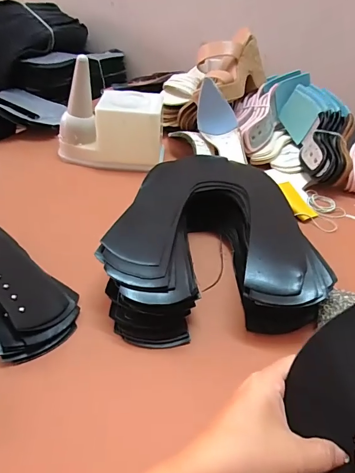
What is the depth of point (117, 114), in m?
0.589
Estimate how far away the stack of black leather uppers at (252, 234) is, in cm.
46.0
